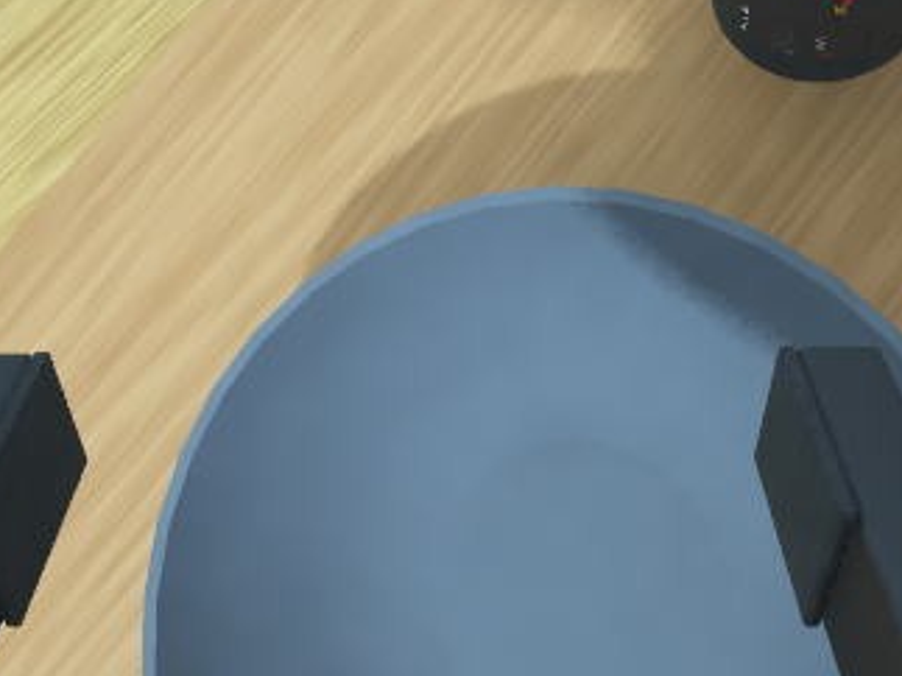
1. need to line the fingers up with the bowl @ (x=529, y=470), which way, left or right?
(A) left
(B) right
B
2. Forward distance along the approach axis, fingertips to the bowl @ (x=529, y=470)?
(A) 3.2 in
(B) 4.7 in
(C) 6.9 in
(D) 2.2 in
A
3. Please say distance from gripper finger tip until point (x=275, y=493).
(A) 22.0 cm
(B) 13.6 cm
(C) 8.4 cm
B
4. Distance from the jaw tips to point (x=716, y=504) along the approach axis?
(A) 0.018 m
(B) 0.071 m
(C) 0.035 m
B
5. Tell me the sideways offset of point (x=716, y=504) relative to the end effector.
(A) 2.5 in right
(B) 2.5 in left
A
